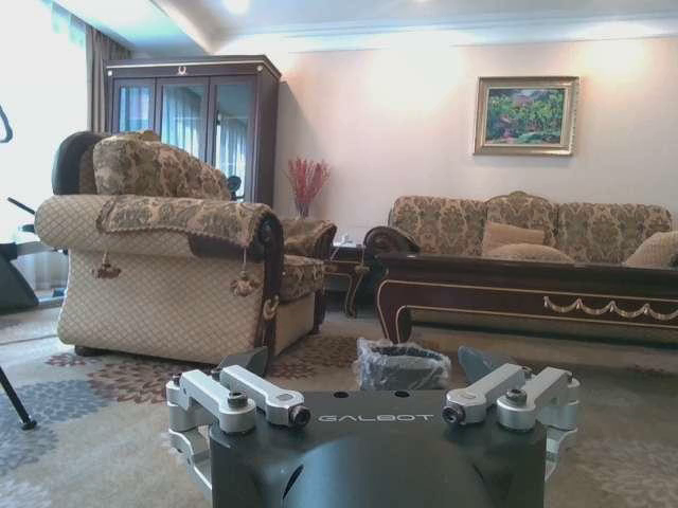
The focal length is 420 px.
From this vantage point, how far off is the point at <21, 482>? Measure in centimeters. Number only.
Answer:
87.5
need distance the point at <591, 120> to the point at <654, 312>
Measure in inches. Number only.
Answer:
99.0
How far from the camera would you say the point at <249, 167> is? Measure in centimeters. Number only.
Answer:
351.6
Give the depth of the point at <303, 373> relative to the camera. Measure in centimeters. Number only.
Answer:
169.8
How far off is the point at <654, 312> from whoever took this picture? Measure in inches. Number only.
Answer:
56.2
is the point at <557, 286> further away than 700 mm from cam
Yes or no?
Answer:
yes
